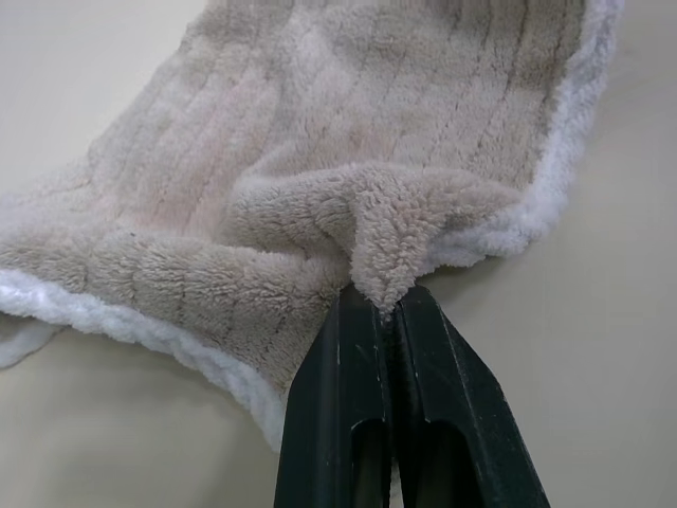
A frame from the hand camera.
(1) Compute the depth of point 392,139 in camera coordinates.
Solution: Approximately 11 cm.
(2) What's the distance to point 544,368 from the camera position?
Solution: That's 9 cm.
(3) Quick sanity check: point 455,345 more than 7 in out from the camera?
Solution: nope
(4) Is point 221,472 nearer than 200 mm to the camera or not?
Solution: yep
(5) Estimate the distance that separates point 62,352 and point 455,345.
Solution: roughly 12 cm
